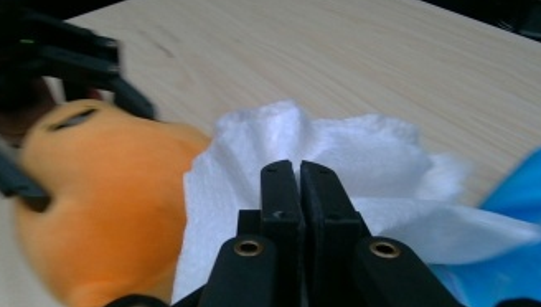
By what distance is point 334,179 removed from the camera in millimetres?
92

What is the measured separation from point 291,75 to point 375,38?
12.7 cm

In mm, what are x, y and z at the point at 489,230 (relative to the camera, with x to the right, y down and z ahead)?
(91, 32, 150)

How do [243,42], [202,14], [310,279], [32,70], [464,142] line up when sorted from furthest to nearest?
[202,14]
[243,42]
[464,142]
[32,70]
[310,279]

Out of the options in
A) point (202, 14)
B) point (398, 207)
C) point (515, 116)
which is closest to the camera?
point (398, 207)

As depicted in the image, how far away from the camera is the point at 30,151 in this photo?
0.613 ft

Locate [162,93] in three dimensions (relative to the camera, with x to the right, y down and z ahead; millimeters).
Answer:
(-114, -64, 377)

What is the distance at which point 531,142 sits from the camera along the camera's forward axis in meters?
0.311

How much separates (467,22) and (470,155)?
25.0cm

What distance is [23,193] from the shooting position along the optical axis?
17.2 cm

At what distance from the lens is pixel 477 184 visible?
281 mm

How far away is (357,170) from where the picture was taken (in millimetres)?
136

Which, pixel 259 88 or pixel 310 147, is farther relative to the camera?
pixel 259 88

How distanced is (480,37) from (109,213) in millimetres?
458

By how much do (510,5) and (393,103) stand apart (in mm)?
1571

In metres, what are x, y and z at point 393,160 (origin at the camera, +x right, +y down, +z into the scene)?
(0.047, 0.003, 0.138)

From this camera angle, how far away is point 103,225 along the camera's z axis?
165 mm

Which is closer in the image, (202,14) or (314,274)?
(314,274)

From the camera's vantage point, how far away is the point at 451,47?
425 millimetres

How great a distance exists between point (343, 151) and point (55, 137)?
147mm

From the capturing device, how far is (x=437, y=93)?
36.4 cm

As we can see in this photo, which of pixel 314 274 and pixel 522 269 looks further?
pixel 522 269

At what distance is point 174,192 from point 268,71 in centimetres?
25.4
